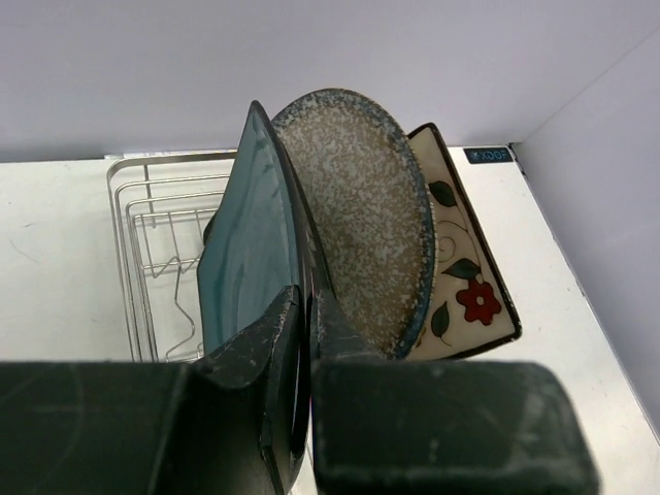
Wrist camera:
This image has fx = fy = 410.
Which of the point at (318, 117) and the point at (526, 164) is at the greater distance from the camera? The point at (526, 164)
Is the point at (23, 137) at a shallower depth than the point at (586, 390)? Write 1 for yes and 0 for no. 1
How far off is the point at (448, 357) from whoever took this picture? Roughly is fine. Approximately 36 cm
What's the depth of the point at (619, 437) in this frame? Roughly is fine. Approximately 58 cm
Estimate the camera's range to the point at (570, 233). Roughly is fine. Approximately 72 cm
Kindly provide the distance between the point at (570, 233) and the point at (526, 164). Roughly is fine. Approximately 16 cm
